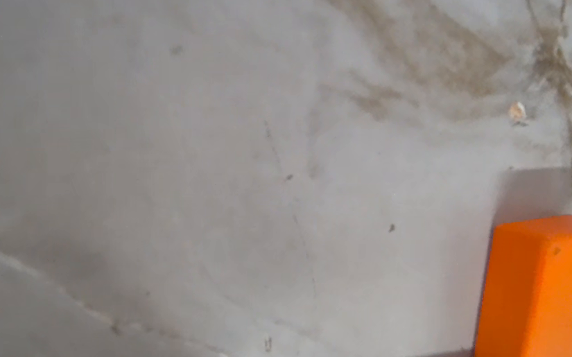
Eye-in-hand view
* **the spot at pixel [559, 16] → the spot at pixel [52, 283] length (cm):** 11.6
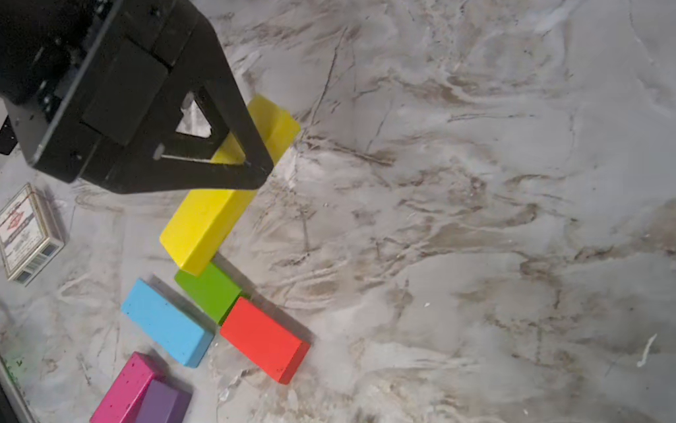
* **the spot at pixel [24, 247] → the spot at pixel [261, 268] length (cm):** 26.4
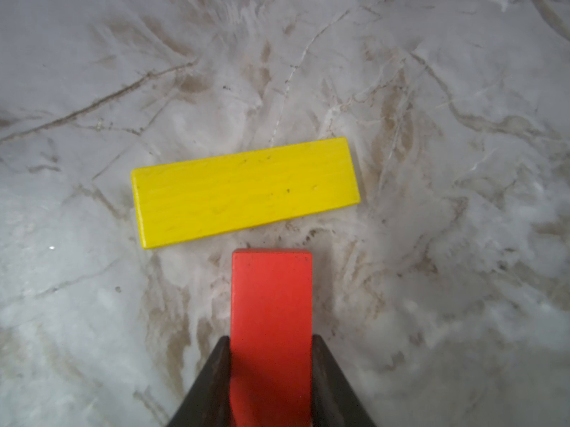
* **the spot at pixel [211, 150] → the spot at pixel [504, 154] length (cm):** 16.4
